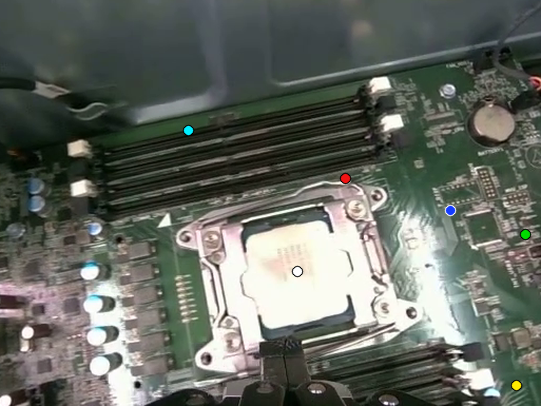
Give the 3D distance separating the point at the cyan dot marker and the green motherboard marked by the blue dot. Measured point to point, the point at the cyan dot marker and the green motherboard marked by the blue dot are 13.5 cm apart.
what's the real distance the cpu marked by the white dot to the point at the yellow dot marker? The distance of the cpu marked by the white dot from the point at the yellow dot marker is about 10.6 cm.
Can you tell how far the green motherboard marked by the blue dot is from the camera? The range from the camera to the green motherboard marked by the blue dot is 20.3 cm.
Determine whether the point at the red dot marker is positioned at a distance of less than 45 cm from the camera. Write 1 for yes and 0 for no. 1
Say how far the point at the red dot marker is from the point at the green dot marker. The segment joining the point at the red dot marker and the point at the green dot marker has a length of 8.9 cm.
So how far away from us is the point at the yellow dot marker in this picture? The distance from the camera to the point at the yellow dot marker comes out to 18.5 cm.
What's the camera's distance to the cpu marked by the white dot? The cpu marked by the white dot sits 18.8 cm from the camera.
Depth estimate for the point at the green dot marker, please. The distance from the camera to the point at the green dot marker is 20.1 cm.
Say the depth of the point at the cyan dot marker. The distance from the camera to the point at the cyan dot marker comes out to 21.1 cm.
